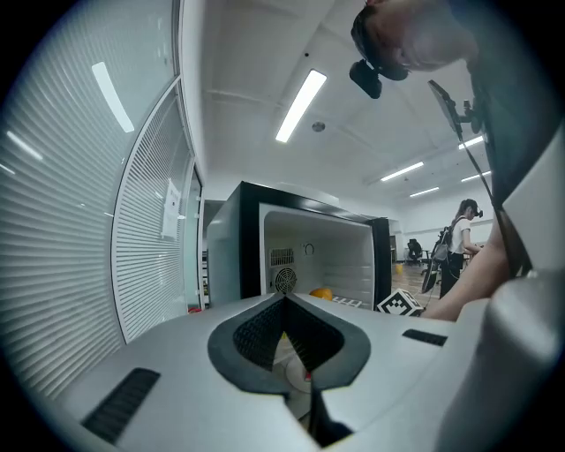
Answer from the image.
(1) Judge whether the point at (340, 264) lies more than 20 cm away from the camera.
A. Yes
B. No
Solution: A
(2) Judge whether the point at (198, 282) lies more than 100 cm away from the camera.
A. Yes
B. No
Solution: A
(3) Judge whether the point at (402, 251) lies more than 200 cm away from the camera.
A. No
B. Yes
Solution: B
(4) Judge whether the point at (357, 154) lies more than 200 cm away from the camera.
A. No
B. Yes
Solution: B
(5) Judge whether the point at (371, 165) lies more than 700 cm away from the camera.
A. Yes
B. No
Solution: B
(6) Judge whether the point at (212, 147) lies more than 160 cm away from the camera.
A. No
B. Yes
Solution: B
